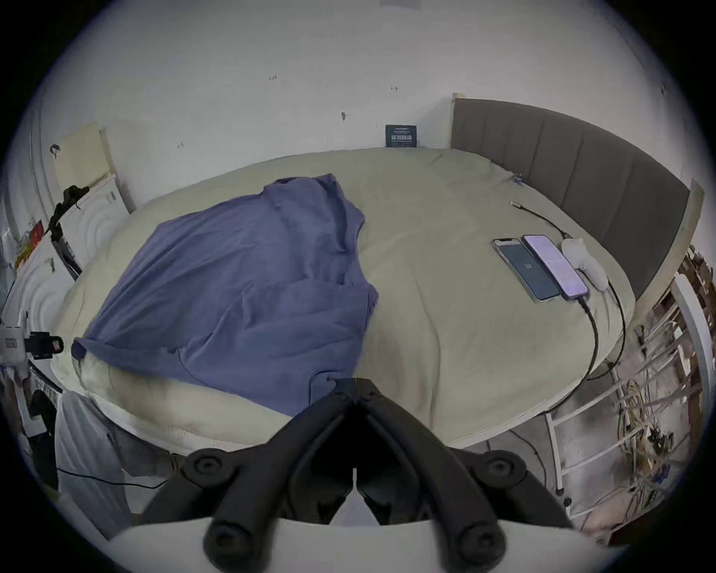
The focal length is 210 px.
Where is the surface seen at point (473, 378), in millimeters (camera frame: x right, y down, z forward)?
(119, 94, 184)

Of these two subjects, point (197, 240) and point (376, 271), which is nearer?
point (376, 271)

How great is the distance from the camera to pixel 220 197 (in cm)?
55.7

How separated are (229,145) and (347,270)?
3.888ft

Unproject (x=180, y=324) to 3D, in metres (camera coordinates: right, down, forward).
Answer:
(-0.235, 0.049, 0.213)

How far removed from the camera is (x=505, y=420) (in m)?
0.152

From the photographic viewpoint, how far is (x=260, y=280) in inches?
10.79

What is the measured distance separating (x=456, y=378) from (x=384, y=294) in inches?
5.11

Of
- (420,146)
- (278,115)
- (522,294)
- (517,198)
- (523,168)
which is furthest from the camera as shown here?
(420,146)

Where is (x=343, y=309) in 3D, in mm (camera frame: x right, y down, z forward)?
(-16, 23, 223)

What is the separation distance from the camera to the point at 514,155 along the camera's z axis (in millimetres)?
504

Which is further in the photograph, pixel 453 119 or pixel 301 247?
pixel 453 119

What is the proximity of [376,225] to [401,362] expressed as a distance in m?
0.245

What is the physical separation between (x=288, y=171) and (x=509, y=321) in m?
0.778

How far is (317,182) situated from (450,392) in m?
0.453

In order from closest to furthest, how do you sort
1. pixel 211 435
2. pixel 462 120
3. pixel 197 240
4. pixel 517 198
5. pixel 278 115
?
pixel 211 435 → pixel 197 240 → pixel 517 198 → pixel 462 120 → pixel 278 115

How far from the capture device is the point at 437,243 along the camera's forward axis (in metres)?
0.325

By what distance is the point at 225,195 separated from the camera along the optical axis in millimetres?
565

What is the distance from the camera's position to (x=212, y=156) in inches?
34.66

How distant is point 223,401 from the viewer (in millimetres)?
177

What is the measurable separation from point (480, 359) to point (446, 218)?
10.94 inches

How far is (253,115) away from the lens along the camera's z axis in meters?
0.775

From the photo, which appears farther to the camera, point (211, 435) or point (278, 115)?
point (278, 115)
